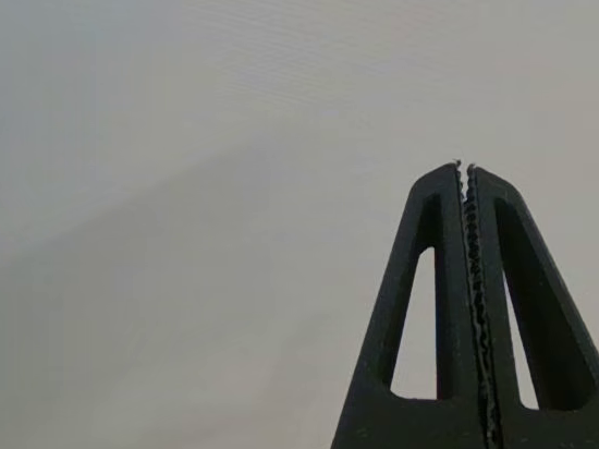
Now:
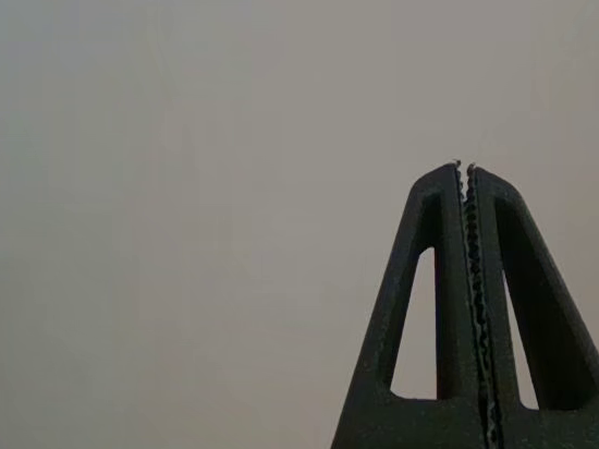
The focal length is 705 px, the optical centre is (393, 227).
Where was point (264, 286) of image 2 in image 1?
out of view
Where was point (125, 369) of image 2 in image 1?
out of view
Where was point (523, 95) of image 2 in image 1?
out of view
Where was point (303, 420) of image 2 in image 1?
out of view
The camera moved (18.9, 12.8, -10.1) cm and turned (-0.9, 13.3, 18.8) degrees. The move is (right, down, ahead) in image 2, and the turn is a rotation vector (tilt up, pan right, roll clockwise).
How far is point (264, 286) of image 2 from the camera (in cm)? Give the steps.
Match in image 1: out of view, so can't triangulate
Depth ≈ 45.2 cm
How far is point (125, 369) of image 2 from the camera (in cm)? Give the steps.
Match in image 1: out of view, so can't triangulate
Depth ≈ 48.0 cm
